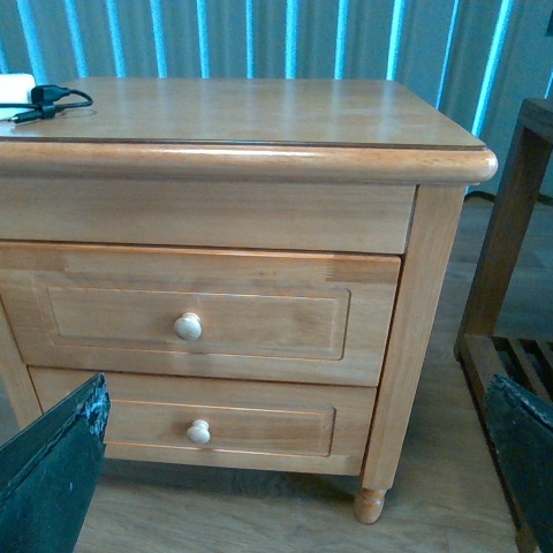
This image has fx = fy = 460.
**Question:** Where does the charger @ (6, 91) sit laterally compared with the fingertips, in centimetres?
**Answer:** left: 22.5 centimeters

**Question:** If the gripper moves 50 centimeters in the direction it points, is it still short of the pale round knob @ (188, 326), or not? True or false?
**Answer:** false

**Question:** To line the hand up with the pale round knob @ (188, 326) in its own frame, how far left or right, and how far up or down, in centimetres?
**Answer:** left: 6.7 centimeters, down: 17.7 centimeters

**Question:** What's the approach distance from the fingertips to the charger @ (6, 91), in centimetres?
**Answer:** about 35.3 centimeters

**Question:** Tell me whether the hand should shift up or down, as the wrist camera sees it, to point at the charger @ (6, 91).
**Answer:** up

